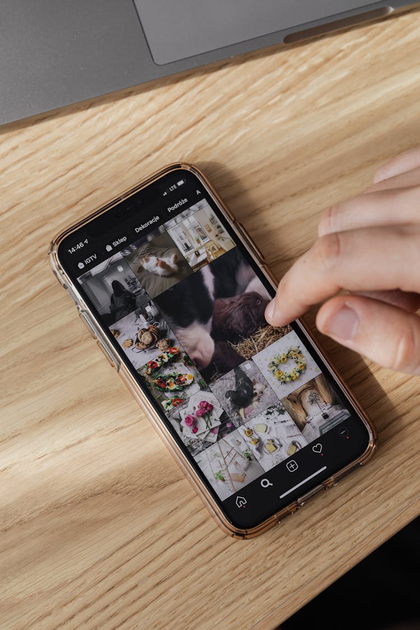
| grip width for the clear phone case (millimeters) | 73 |
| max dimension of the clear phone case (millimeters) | 145 |
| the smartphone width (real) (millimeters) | 73 |
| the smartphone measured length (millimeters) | 144 |
